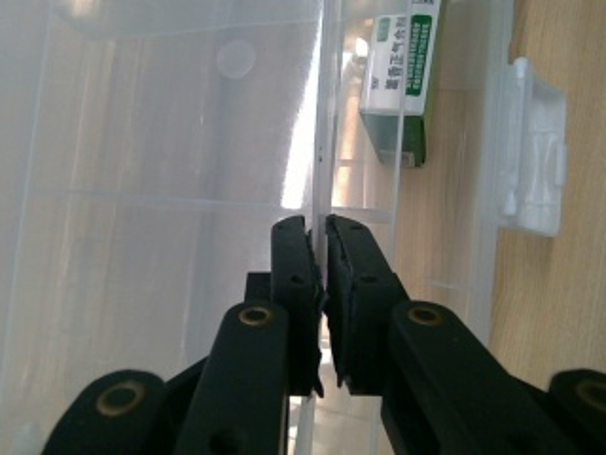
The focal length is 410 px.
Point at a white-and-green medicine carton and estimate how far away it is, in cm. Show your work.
Position in the image: (404, 38)
Opposite edges: (364, 77), (432, 84)
Span in pixels = √((432 - 364)² + (84 - 77)²) = 68 px
Actual span ≈ 2.9 cm
Distance = focal length × actual span / span in pixels = 410 × 2.9 / 68 = 17.5 cm
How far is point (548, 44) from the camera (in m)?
0.245
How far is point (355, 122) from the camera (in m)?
0.276
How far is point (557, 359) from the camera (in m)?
0.228
